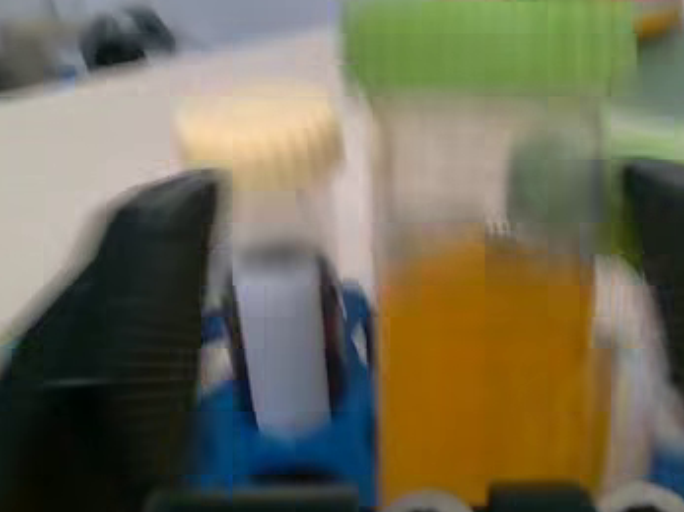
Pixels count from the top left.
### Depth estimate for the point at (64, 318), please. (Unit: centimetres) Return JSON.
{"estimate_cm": 7.9}

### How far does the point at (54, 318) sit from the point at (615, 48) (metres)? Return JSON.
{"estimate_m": 0.065}

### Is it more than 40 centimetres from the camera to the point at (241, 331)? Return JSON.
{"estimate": false}

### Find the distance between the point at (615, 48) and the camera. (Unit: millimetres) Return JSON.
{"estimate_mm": 82}

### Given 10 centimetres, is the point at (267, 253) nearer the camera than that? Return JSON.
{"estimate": false}

